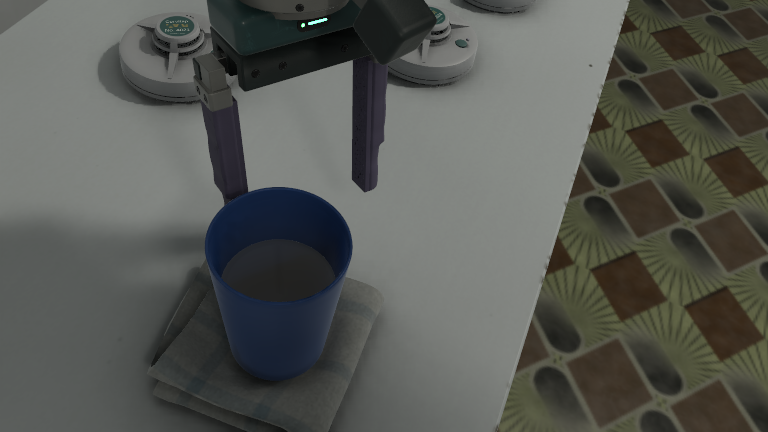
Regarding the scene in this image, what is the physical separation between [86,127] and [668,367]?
1.395m

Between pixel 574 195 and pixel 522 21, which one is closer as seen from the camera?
pixel 522 21

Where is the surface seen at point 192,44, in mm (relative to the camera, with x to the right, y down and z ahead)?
(-161, -144, 578)

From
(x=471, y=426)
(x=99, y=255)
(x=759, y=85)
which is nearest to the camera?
(x=471, y=426)

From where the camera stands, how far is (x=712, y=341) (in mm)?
1608

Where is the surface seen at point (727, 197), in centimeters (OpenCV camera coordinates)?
(95.9, -5.2, 192.3)

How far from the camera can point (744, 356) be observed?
159.3 cm

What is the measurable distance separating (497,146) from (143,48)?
0.306 metres

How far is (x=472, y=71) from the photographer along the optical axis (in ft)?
2.117

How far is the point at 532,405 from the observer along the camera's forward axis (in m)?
1.446

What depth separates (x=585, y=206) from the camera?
1831 mm

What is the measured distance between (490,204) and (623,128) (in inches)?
65.25

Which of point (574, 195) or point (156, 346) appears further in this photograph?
point (574, 195)

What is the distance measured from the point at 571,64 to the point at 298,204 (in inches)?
15.75

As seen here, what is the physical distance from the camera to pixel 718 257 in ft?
5.830

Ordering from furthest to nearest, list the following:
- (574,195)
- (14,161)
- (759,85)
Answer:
(759,85) > (574,195) > (14,161)

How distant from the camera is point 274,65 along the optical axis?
348 mm

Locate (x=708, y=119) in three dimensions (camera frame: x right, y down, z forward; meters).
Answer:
(1.005, -0.299, 2.134)

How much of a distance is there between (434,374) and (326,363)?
0.241 feet

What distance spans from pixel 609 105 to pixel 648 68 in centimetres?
27.3

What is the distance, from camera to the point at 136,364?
0.421m

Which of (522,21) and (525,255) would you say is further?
(522,21)

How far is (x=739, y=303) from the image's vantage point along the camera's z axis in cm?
169.0
